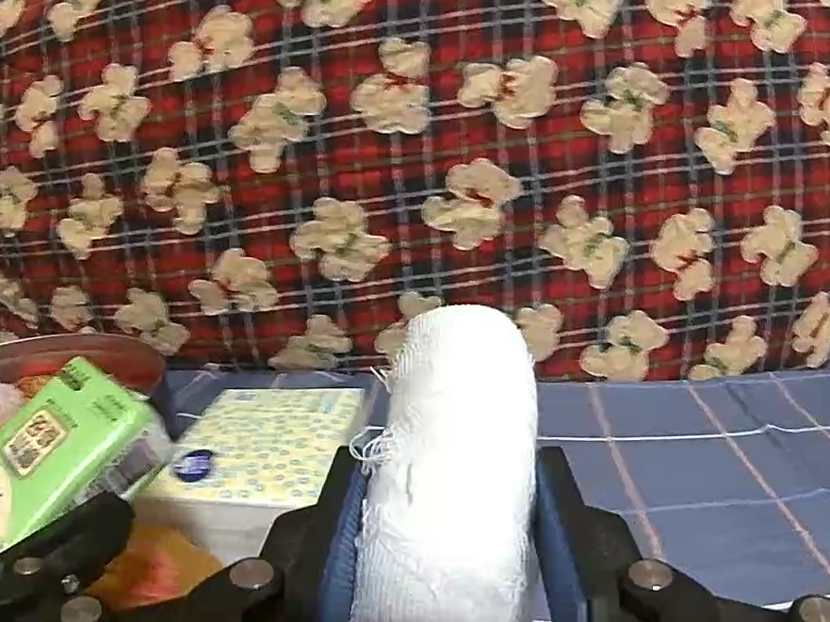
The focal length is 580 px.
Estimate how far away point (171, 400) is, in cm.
33.9
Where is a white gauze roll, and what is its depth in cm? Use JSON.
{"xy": [446, 547], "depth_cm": 9.7}
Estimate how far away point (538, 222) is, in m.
0.46
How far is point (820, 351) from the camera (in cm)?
48.6
